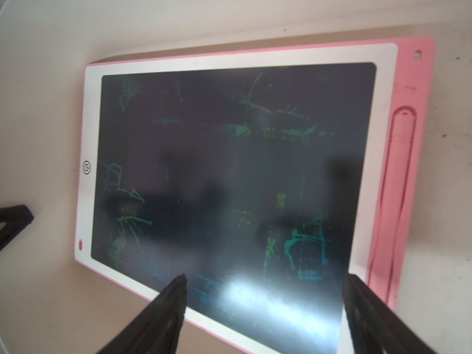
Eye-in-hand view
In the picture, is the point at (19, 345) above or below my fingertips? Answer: below
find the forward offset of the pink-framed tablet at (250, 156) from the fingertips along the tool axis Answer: 5.9 cm
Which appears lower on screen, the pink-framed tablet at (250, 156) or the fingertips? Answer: the fingertips
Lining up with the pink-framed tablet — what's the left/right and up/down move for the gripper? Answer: left: 1.0 cm; up: 3.9 cm
